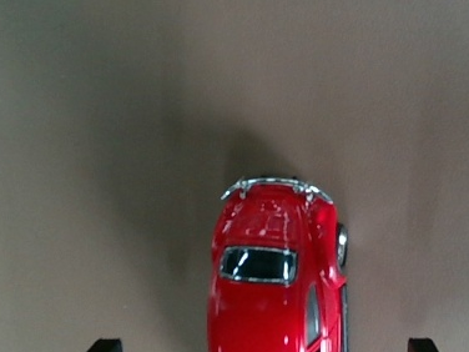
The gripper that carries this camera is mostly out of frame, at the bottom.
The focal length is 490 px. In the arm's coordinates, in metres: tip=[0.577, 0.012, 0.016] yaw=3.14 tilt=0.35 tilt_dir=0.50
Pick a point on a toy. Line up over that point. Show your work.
Toy: pixel (277, 335)
Spot straight below the gripper: (266, 348)
Gap right in the picture: about 0.009 m
Gap up in the picture: about 0.015 m
Picture right, in the arm's axes = (cos(yaw), sin(yaw)) = (cos(3.14), sin(3.14)) = (-1.000, 0.002)
Picture up, in the arm's axes = (-sin(yaw), cos(yaw)) = (-0.002, -1.000)
Move = gap right * picture right + gap up * picture up = 0.009 * (-1.000, 0.002) + 0.015 * (-0.002, -1.000) = (-0.009, -0.015) m
New position = tip + move = (0.577, 0.012) + (-0.009, -0.015) = (0.568, -0.003) m
Distance to move = sqrt((-0.009)^2 + (-0.015)^2) = 0.017 m
Lined up before moving (within 0.02 m)? 0.017 < 0.02, so yes
